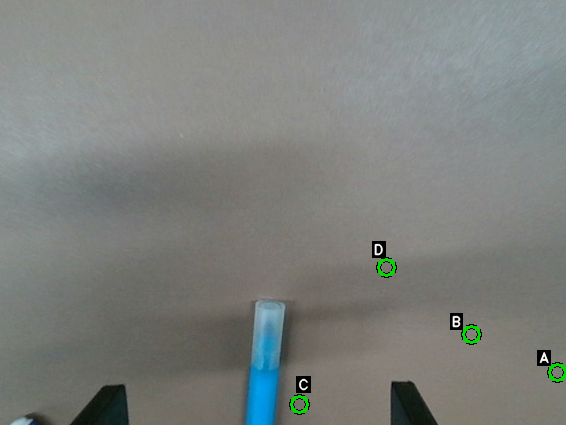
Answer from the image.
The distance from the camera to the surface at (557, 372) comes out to 238 millimeters.
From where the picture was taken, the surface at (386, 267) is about 232 millimeters away.
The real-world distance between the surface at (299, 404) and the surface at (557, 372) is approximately 143 millimeters.
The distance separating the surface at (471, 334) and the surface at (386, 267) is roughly 61 millimeters.
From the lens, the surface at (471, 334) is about 236 millimeters away.
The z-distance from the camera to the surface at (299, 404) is 251 millimeters.
